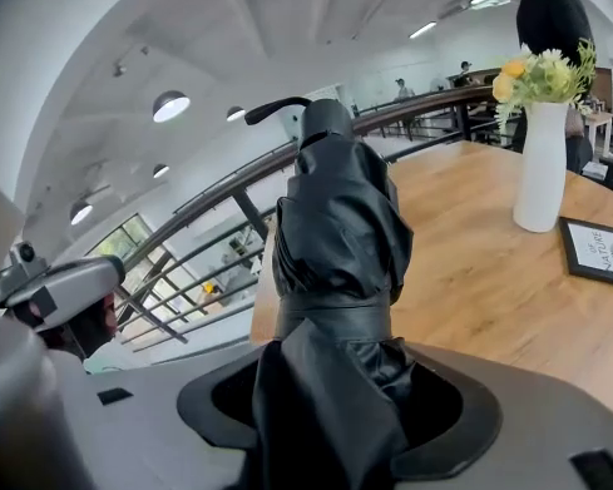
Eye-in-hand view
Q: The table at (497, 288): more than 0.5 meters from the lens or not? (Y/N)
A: N
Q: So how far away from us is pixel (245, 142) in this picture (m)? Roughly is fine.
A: approximately 5.9 meters
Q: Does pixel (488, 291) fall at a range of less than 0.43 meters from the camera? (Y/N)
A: Y
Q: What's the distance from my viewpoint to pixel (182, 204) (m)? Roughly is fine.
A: approximately 6.5 meters
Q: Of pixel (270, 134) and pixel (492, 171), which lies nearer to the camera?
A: pixel (492, 171)
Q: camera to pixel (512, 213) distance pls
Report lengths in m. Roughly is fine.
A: approximately 0.3 meters
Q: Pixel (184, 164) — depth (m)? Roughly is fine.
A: approximately 5.7 meters
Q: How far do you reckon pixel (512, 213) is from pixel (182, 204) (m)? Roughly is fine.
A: approximately 8.2 meters
